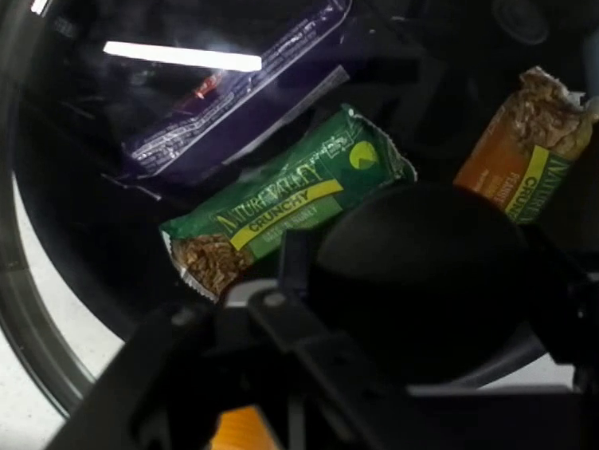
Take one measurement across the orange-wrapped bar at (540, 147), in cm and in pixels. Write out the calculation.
Real size: about 4.2 cm
Edges: (494, 116), (569, 167)
Size in the image = sqrt((569 - 494)^2 + (167 - 116)^2) = 91 px
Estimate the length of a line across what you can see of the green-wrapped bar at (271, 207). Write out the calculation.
Real size: about 12.9 cm
Edges: (174, 266), (388, 137)
Size in the image = sqrt((388 - 174)^2 + (266 - 137)^2) = 250 px
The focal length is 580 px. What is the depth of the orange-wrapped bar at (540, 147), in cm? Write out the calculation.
Depth = focal length * real size / size in the image = 580 * 4.2 / 91 = 26.8 cm
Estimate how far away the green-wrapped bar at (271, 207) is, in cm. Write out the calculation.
Depth = focal length * real size / size in the image = 580 * 12.9 / 250 = 29.9 cm
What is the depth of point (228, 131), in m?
0.259
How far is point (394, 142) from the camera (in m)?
0.290
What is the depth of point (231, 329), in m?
0.119
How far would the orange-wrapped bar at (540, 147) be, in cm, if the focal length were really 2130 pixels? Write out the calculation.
Depth = focal length * real size / size in the image = 2130 * 4.2 / 91 = 98.3 cm
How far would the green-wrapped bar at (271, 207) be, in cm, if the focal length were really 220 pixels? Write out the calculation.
Depth = focal length * real size / size in the image = 220 * 12.9 / 250 = 11.4 cm
